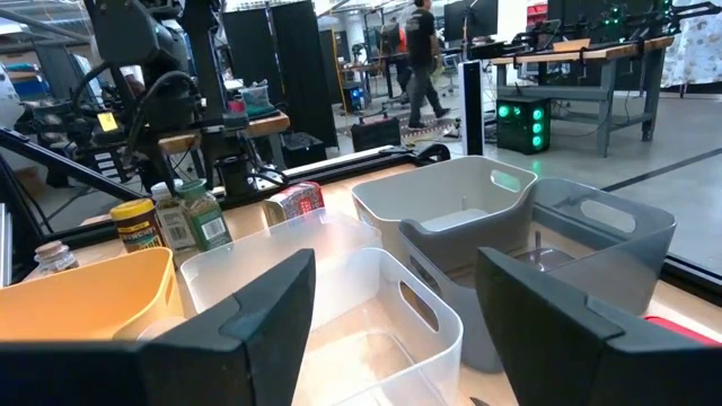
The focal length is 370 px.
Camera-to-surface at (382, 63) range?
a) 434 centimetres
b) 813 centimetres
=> a)
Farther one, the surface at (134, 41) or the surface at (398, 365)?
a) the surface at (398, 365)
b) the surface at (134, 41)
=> b)
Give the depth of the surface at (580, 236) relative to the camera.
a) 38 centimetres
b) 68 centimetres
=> a)
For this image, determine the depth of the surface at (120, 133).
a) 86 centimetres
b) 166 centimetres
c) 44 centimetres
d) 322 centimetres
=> c)
